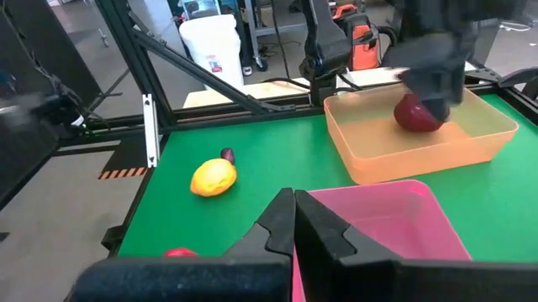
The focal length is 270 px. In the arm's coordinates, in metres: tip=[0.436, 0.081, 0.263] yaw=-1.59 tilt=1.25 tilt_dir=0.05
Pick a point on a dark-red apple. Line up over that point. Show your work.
Dark-red apple: at (418, 113)
Going straight down, the gripper lands: below the image
Gap right in the image ≈ 0.208 m
Gap up in the image ≈ 0.333 m
Image right, in the arm's axes = (cos(yaw), sin(yaw)) = (cos(-1.59), sin(-1.59)) = (-0.019, -1.000)
Image up, in the arm's axes = (-sin(yaw), cos(yaw)) = (1.000, -0.019)
Move = gap right × image right + gap up × image up = 0.208 × (-0.019, -1.000) + 0.333 × (1.000, -0.019) = (0.329, -0.214) m
Goal = tip + move = (0.436, 0.081) + (0.329, -0.214) = (0.765, -0.133) m
Length of the move = √(0.329² + (-0.214)²) = 0.392 m
Lined up before moving (within 0.02 m)? 0.392 ≥ 0.02, so no
